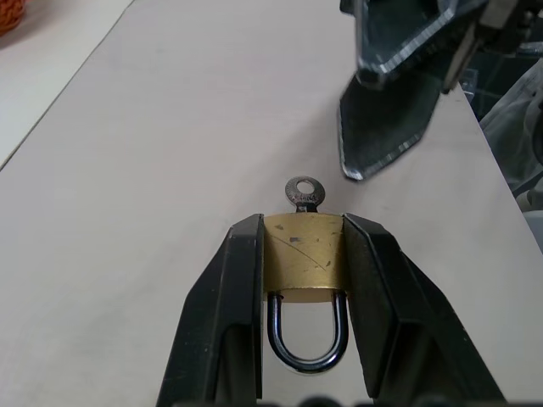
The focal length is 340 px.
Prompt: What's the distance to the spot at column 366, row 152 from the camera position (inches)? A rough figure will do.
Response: 4

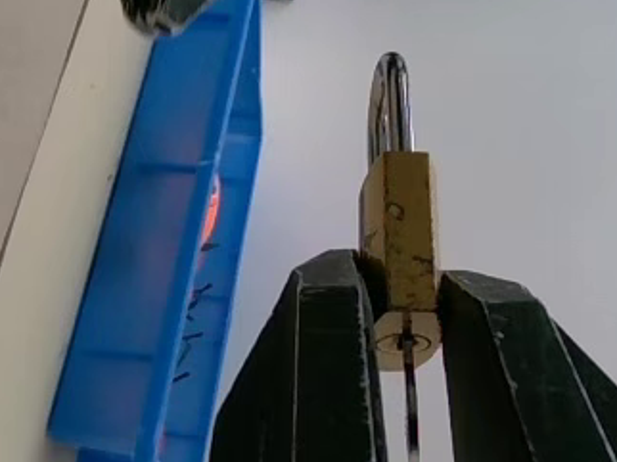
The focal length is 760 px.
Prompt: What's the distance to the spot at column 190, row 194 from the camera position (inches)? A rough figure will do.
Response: 16

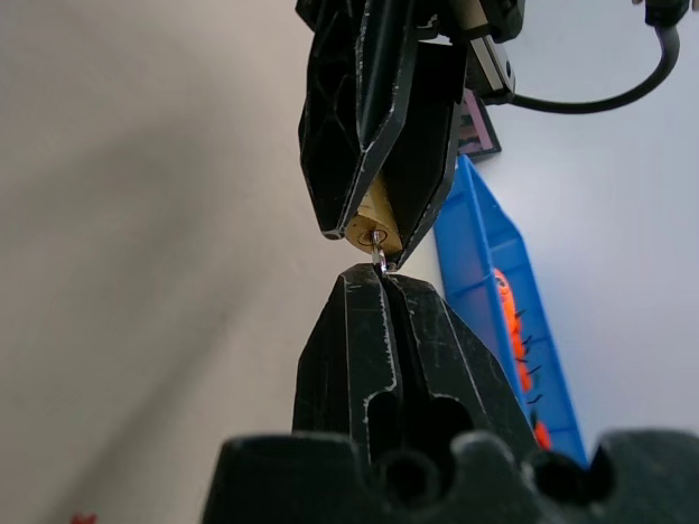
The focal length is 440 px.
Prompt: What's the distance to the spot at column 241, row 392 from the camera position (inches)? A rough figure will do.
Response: 7

